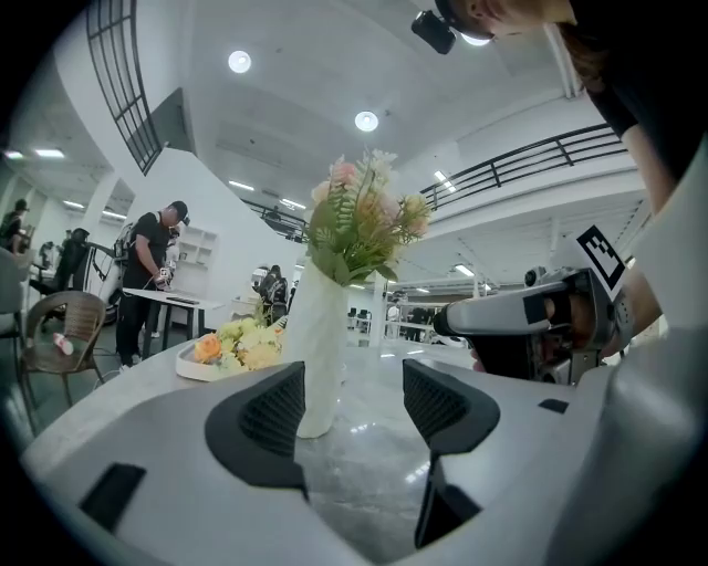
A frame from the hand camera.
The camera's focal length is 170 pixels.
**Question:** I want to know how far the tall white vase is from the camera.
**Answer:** Depth: 0.5 ft.

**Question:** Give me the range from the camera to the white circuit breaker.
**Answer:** No white circuit breaker in view, so I can't say.

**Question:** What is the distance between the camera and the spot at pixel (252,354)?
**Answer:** Estimated at 0.8 ft.

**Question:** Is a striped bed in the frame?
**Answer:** no

